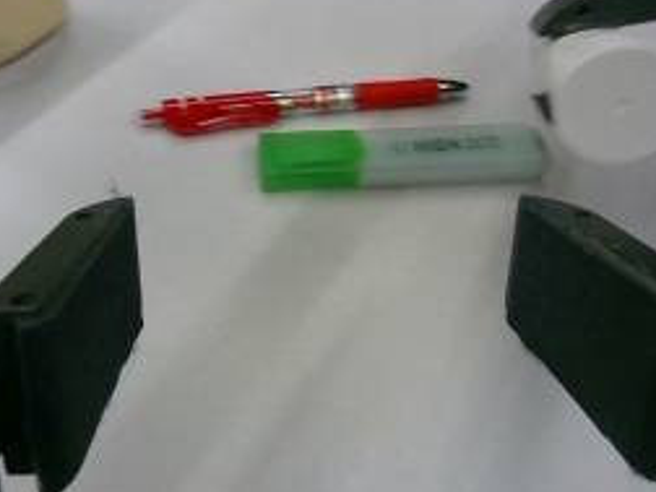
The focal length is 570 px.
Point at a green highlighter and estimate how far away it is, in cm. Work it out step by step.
Location: (402, 157)
Edge pixels: (258, 162), (547, 152)
Span in the image = √((547 − 258)² + (162 − 152)²) = 289 px
Actual span ≈ 11.8 cm
Distance = focal length × actual span ÷ span in the image = 570 × 11.8 ÷ 289 = 23.3 cm
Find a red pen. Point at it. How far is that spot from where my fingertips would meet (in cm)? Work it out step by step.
Where the fingertips would meet: at (329, 230), depth ≈ 11.4 cm
Red pen: at (303, 105), depth ≈ 24.8 cm
Ahead = object depth − fingertip depth = 24.8 − 11.4 = 13.4 cm
Right of the fingertips ≈ 0.0 cm
Down from the fingertips ≈ -4.6 cm
Total distance = √(ahead² + right² + down²) = √(13.4² + 0.0² + (-4.6)²) = 14.2 cm
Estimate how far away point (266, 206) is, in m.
0.225
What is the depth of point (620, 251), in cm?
7.9
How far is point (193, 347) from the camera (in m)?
0.190
